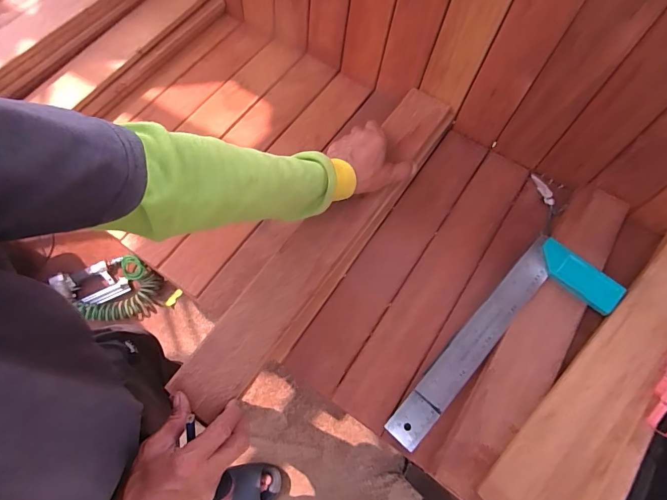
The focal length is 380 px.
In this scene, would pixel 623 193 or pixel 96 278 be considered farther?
pixel 96 278

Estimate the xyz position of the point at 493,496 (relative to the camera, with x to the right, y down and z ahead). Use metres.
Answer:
(0.149, 0.232, 0.366)

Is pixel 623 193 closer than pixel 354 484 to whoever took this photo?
Yes

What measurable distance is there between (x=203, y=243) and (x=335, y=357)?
0.750 feet

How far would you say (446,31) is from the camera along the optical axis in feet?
1.627

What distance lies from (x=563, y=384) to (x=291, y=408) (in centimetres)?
93.8

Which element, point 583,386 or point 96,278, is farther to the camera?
point 96,278

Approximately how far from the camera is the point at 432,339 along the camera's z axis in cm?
46.5

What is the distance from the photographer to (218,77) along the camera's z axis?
61.9cm

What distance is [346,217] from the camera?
0.476 meters

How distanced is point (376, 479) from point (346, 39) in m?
1.127

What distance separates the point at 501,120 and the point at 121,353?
1.932ft

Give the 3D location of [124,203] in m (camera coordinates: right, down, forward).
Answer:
(-0.143, -0.032, 0.258)

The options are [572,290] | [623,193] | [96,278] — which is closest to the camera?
[572,290]

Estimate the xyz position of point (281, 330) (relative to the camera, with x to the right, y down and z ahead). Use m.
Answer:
(-0.059, 0.090, 0.428)

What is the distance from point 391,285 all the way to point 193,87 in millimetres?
440

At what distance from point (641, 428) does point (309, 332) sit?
360 millimetres

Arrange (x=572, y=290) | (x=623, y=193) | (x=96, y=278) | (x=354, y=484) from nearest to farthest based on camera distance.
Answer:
(x=572, y=290) → (x=623, y=193) → (x=354, y=484) → (x=96, y=278)

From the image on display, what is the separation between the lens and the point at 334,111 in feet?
1.919

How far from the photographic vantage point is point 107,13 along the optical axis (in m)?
0.574

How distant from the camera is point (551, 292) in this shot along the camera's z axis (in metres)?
0.459

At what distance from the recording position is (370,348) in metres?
0.456

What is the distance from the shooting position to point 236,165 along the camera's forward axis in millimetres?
341
